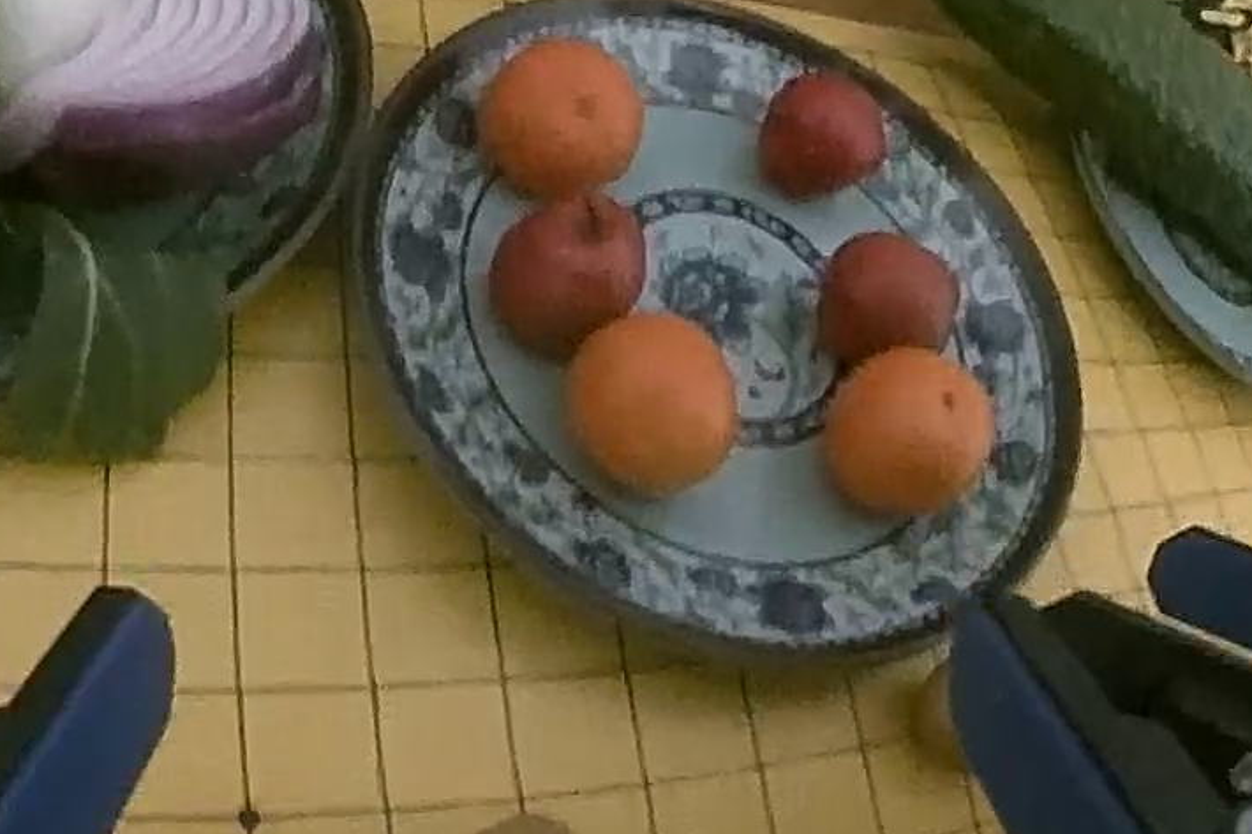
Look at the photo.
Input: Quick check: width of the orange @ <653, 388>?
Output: 1.2 inches
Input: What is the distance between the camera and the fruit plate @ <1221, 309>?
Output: 12.0 inches
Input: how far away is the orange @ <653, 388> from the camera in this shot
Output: 7.6 inches
